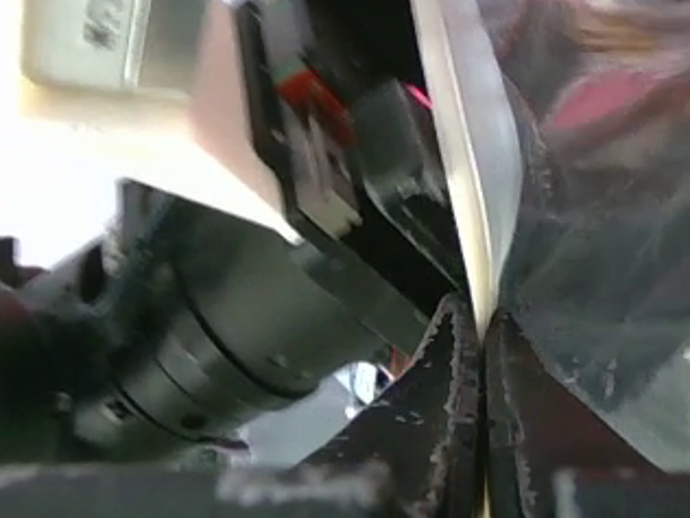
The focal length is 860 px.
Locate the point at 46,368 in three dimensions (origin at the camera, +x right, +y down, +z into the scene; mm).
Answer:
(-55, 20, 174)

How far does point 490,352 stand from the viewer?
0.11 m

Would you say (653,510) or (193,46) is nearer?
(653,510)

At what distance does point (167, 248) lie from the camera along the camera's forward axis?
186mm

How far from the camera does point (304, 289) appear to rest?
0.17 m

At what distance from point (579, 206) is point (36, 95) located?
0.09 meters

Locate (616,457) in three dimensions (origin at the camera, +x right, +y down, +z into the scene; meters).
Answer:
(0.025, 0.018, 0.077)

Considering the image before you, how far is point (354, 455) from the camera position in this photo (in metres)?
0.08

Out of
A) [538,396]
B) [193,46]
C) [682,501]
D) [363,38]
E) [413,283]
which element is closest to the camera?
[682,501]

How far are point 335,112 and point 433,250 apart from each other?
33mm

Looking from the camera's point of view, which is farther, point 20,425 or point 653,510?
point 20,425

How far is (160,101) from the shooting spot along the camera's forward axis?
0.439 ft

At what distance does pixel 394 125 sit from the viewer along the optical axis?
0.15 metres

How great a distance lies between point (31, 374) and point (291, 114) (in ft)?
0.22

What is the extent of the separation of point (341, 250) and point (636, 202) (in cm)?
5.7

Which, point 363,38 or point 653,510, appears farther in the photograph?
point 363,38

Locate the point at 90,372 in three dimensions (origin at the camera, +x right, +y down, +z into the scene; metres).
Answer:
(-0.052, 0.023, 0.190)

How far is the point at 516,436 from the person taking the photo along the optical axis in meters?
0.09

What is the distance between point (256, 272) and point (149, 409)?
0.04m

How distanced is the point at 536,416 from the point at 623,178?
0.266 ft

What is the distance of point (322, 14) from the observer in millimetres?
176

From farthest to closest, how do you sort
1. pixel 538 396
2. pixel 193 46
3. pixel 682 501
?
pixel 193 46, pixel 538 396, pixel 682 501

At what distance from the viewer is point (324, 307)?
6.96 inches
